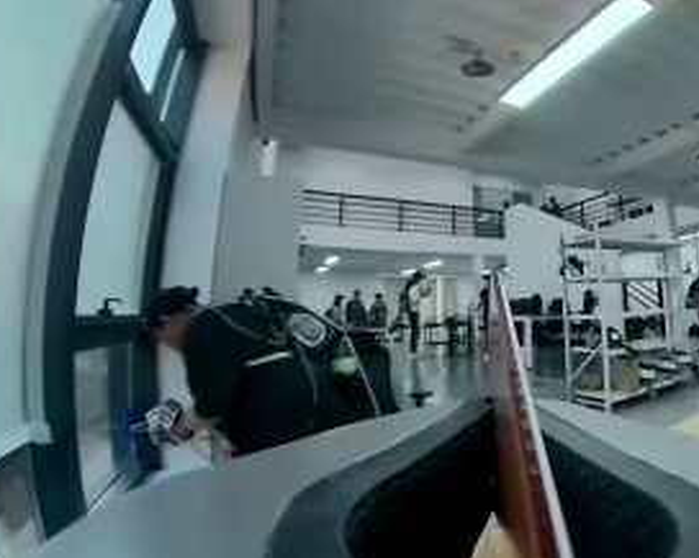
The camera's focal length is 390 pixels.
Q1. Figure out whether the point at (155, 381) or the point at (319, 39) is nearer the camera.
A1. The point at (155, 381) sits closer.

Q2. Depth to the point at (656, 178), please.
A2. It's about 3.51 m away.

Q3. Which is further off, the point at (453, 73) or the point at (638, 163)?
A3. I'd go with the point at (638, 163).

Q4. farther from camera: the point at (551, 124) or the point at (643, 497)?
A4. The point at (551, 124) is the more distant one.

Q5. Now find how far the point at (638, 163) is from the point at (643, 497).
A5. Best guess: 4.44 m.

